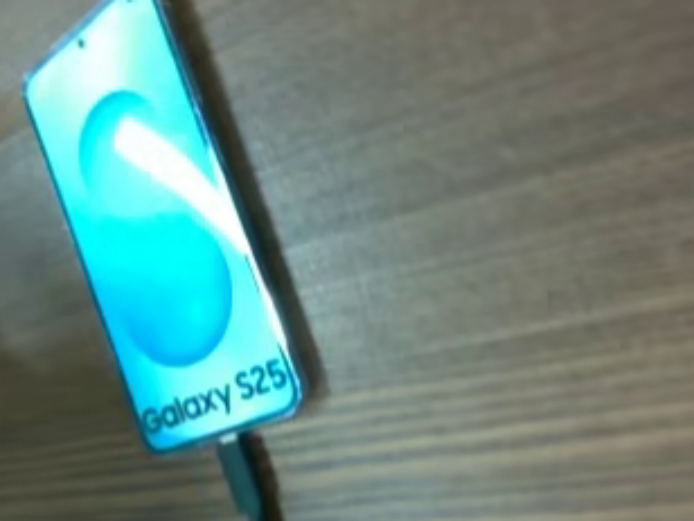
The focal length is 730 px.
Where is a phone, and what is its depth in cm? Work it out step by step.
Pixel: (127, 138)
Endpoints: (86, 17), (231, 432)
Span in pixels = sqrt((231 - 86)^2 + (432 - 17)^2) = 440 px
Real span ≈ 14.5 cm
Distance from the camera = focal length * real span / span in pixels = 730 * 14.5 / 440 = 24.1 cm
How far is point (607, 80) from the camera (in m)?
0.169
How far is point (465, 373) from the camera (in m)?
0.199
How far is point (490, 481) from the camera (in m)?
0.199
